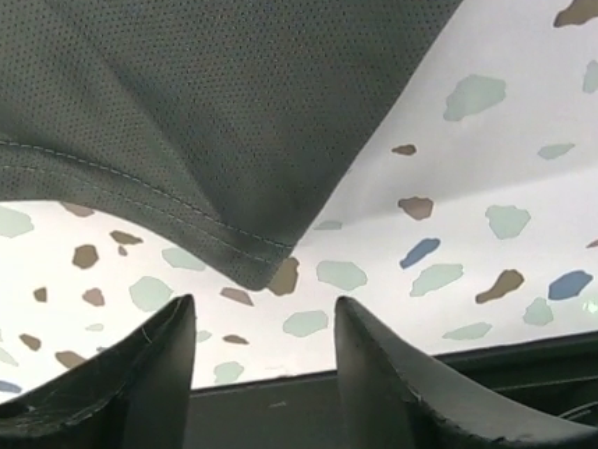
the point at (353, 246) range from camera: 17.7 cm
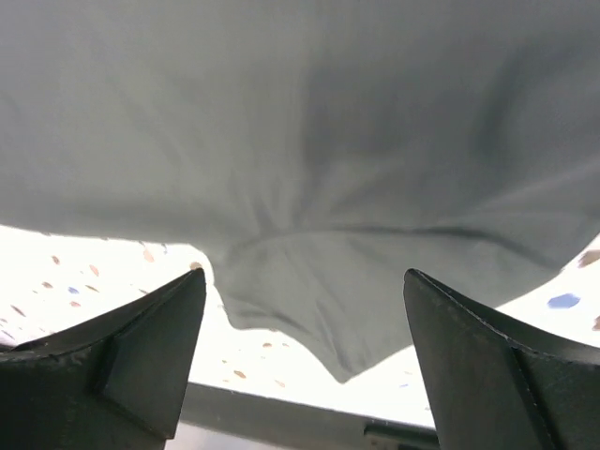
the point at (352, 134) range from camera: 16.3 cm
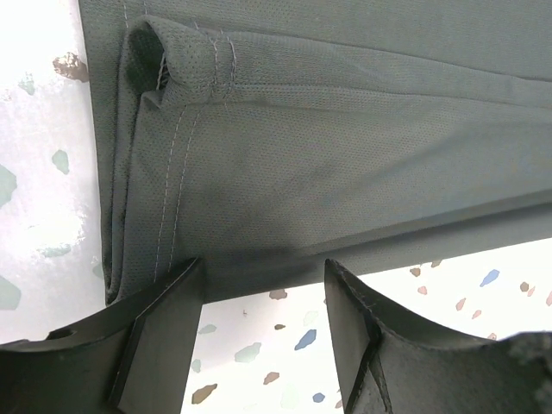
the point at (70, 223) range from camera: 12.7 cm
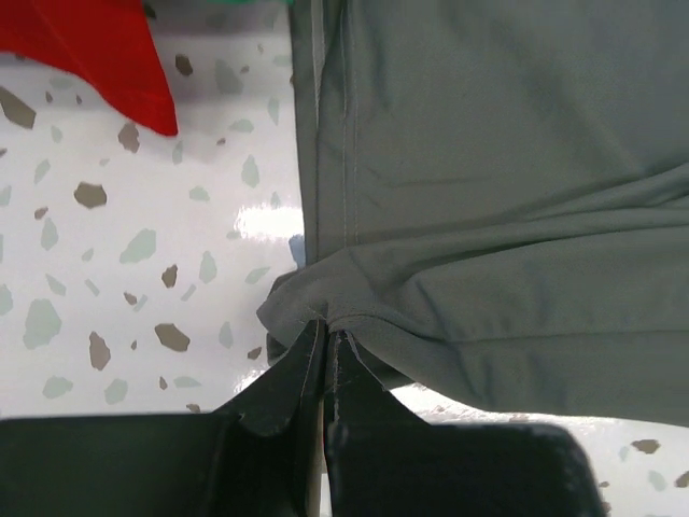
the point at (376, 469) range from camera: 3.1 cm
